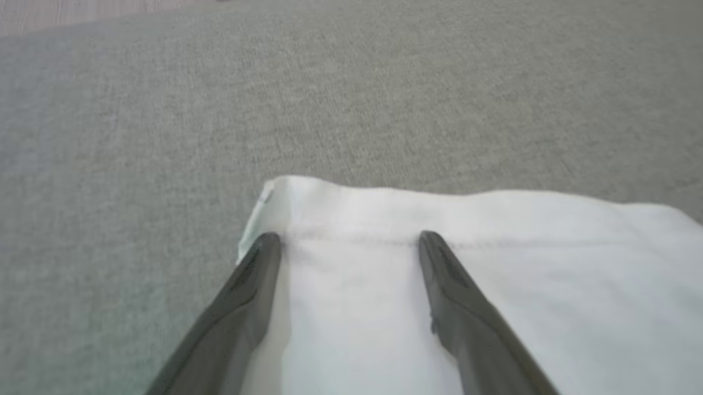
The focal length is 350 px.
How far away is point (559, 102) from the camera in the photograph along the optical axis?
0.141 meters

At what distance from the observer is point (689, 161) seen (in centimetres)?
12.8

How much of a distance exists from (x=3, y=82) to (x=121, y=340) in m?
0.123

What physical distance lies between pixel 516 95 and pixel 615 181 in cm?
4.8

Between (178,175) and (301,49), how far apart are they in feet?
0.248

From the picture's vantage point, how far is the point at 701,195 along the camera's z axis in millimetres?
121

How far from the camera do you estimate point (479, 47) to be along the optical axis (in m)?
0.158

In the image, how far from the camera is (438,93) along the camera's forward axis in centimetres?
13.9

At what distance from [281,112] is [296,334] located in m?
0.079

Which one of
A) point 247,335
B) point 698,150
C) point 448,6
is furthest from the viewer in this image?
point 448,6

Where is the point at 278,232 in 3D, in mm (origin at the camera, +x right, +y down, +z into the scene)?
(-22, 11, 104)

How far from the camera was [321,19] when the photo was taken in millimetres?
167

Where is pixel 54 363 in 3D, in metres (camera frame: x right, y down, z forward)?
(-0.075, 0.042, 0.082)

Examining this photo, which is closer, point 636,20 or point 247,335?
point 247,335

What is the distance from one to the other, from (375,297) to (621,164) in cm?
10.4

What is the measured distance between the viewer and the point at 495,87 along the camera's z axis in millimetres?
143

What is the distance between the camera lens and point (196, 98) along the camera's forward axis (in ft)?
0.430

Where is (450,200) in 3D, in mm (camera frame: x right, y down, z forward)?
(32, 1, 112)

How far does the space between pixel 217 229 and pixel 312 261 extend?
1.18 inches

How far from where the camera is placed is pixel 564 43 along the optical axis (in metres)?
0.164

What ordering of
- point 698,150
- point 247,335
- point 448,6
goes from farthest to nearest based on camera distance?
point 448,6, point 698,150, point 247,335

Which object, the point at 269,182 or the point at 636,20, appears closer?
the point at 269,182

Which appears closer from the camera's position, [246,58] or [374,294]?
[374,294]
